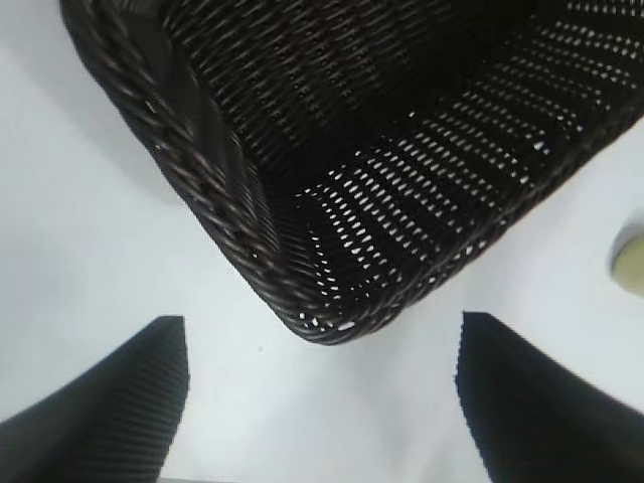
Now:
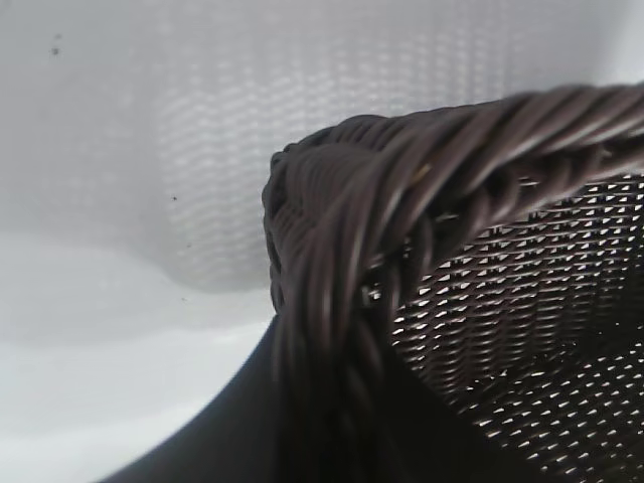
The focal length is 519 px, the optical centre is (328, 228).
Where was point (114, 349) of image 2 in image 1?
[88, 164]
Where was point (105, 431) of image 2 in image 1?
[40, 241]
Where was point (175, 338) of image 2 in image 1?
[143, 183]
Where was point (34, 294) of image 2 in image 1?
[50, 75]
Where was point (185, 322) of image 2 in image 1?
[158, 172]
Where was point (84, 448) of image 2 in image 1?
[12, 248]
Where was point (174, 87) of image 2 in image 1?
out of view
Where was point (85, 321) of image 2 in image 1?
[78, 124]
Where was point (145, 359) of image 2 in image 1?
[109, 189]
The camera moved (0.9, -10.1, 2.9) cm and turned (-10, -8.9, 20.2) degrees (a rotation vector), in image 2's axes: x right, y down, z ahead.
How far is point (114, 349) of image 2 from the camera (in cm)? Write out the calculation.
Same point in image 1: (88, 164)
Lens distortion: small
Without the rotation = (88, 164) rotated by (10, 8.9, -20.2) degrees = (152, 149)
Disparity in y = 149 − 349 = -200 px
Pixels from centre = 149 − 228 = -79 px
Depth = (focal length × move down − pixels from centre × move ahead) / disparity = (519 × (-10.1) − (-79) × 2.9) / (-200) = (-5241.9 − (-229.1)) / (-200) = -5012.8 / (-200) = 25.1 cm
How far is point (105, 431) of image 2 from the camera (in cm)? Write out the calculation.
Same point in image 1: (40, 241)
Lens distortion: small
Without the rotation = (40, 241) rotated by (10, 8.9, -20.2) degrees = (142, 232)
Disparity in y = 232 − 431 = -199 px
Pixels from centre = 232 − 228 = 4 px
Depth = (focal length × move down − pixels from centre × move ahead) / disparity = (519 × (-10.1) − 4 × 2.9) / (-199) = (-5241.9 − 11.6) / (-199) = -5253.5 / (-199) = 26.4 cm
